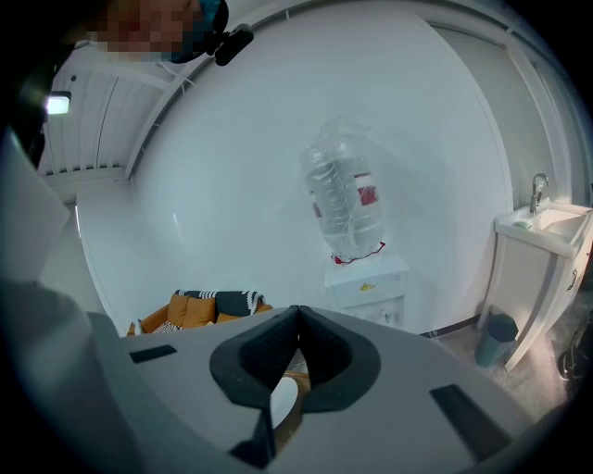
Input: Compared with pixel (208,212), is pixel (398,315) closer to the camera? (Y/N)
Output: Y
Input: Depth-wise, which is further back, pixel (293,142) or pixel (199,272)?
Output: It's pixel (199,272).
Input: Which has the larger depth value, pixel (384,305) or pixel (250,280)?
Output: Pixel (250,280), I'd say.
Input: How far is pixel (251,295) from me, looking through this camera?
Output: That's 96.1 centimeters.
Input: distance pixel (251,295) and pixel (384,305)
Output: Straight line: 86.4 centimeters.
